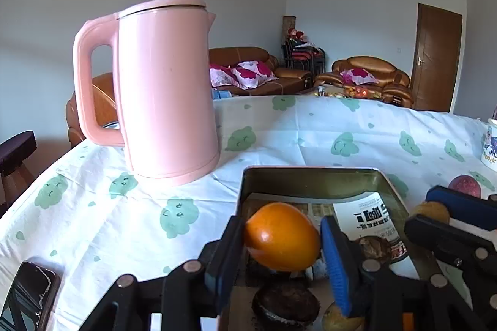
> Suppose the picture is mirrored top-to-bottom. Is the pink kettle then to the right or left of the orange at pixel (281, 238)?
left
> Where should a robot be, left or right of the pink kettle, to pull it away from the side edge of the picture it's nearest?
right
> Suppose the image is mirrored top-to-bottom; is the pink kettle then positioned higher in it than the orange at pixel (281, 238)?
no
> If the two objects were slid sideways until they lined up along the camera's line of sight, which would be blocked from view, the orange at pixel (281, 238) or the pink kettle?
the pink kettle
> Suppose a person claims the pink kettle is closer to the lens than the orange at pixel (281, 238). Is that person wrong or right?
wrong
